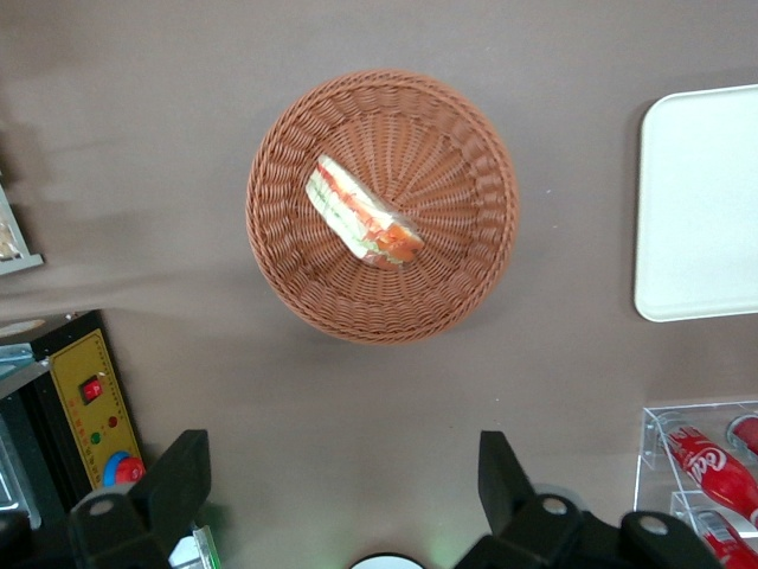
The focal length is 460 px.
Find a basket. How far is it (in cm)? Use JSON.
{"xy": [449, 153], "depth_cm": 51.1}
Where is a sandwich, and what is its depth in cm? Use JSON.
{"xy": [361, 217], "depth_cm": 43.3}
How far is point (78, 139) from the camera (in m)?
0.53
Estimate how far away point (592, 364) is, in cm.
59.1
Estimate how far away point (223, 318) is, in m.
0.58
